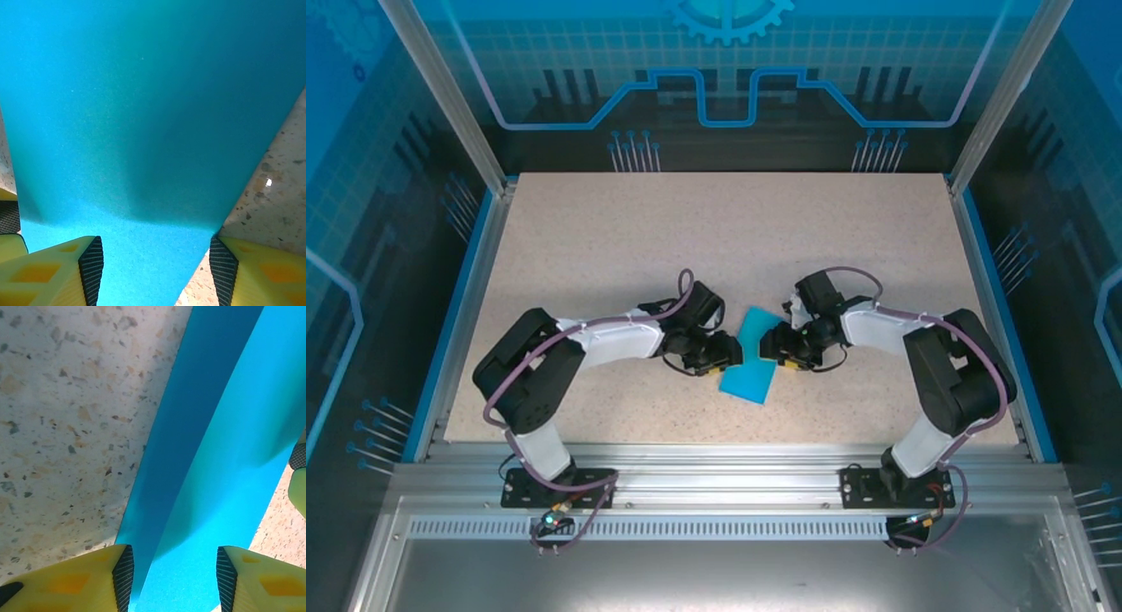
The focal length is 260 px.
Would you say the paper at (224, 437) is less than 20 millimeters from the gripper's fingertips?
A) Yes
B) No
B
